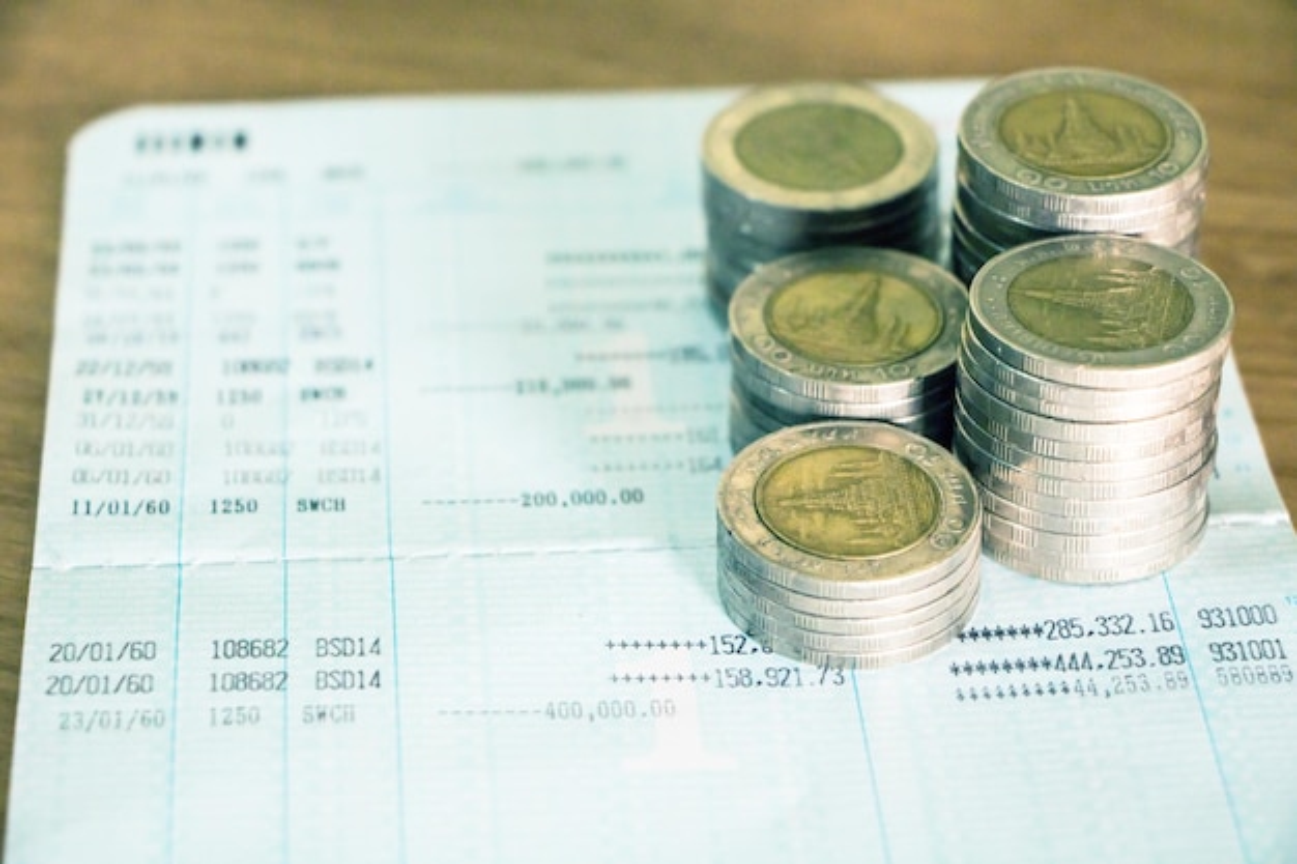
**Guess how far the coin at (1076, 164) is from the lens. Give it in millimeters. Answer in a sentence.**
The distance from the camera to the coin at (1076, 164) is 347 mm.

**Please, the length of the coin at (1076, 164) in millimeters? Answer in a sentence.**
The longest visible dimension of the coin at (1076, 164) is 26 mm.

